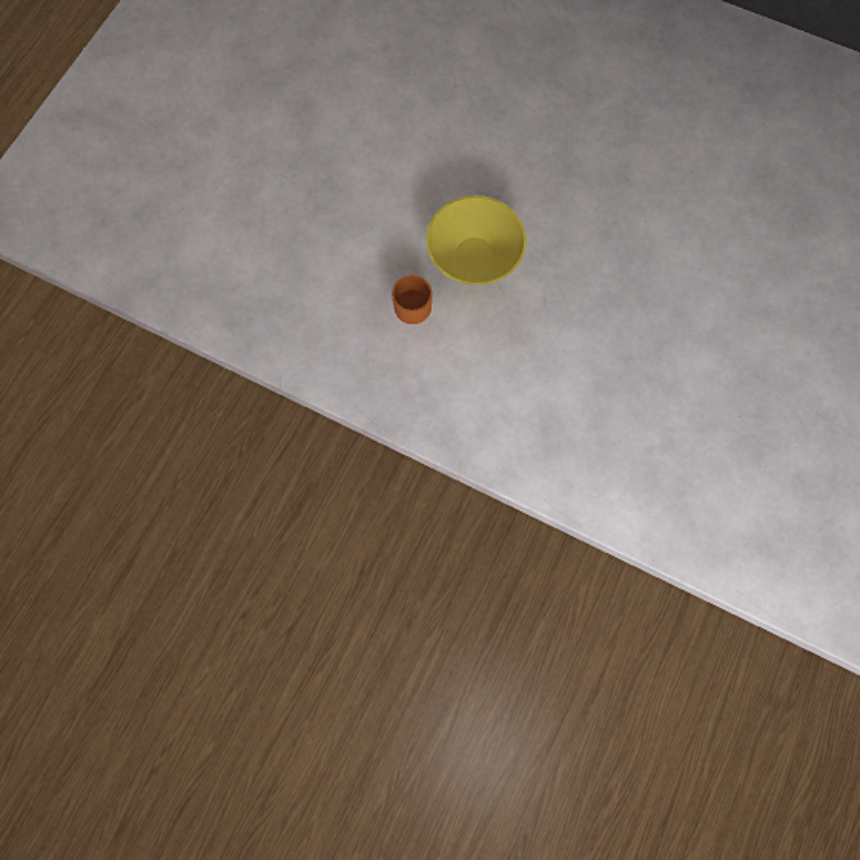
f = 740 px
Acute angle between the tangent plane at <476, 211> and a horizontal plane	49°
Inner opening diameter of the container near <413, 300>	3.9 cm
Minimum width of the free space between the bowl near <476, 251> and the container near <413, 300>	1.8 cm
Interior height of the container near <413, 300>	3.0 cm
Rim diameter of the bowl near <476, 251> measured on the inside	10.5 cm
